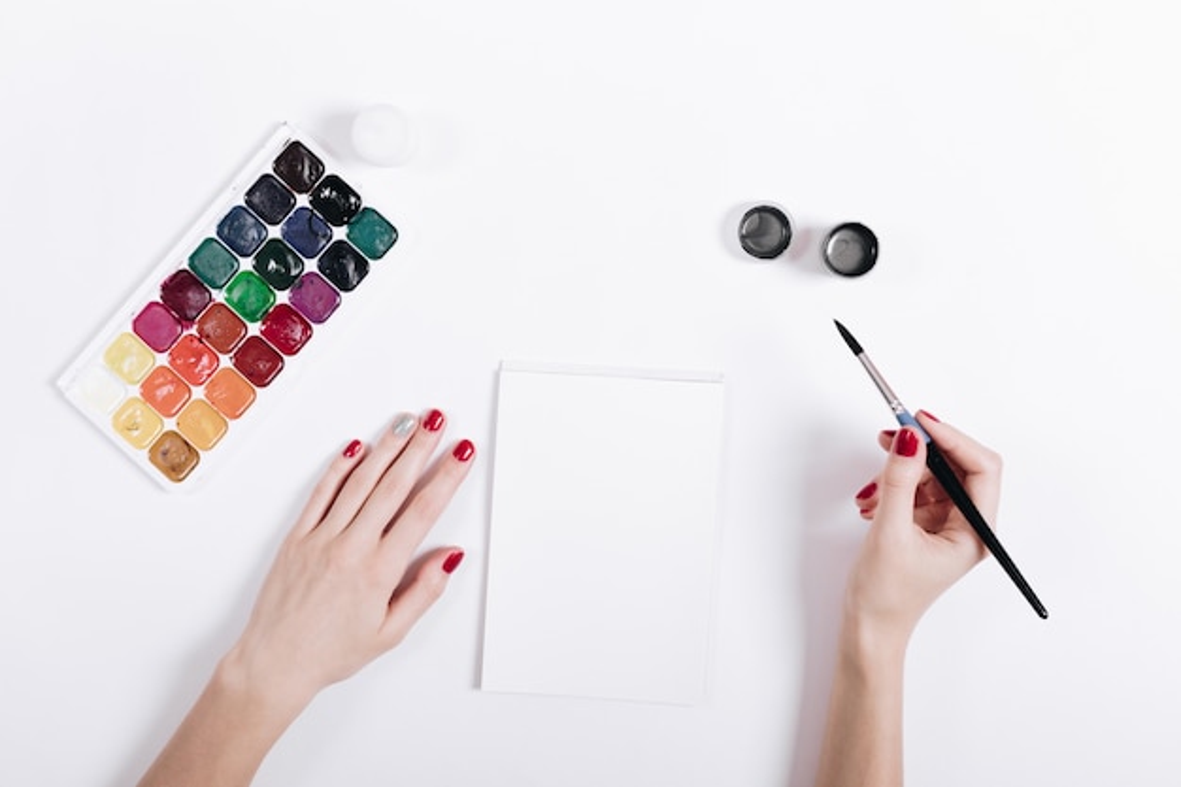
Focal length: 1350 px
Input: How far is the spot at pixel (1176, 570) to the blank white paper at (602, 535)?
Output: Estimated: 12.5 inches.
Input: Less than 16 inches between the lens and the blank white paper at (602, 535)?
Output: no
Input: Depth of the spot at pixel (1176, 570) from the viewer?
Output: Close to 29.2 inches.
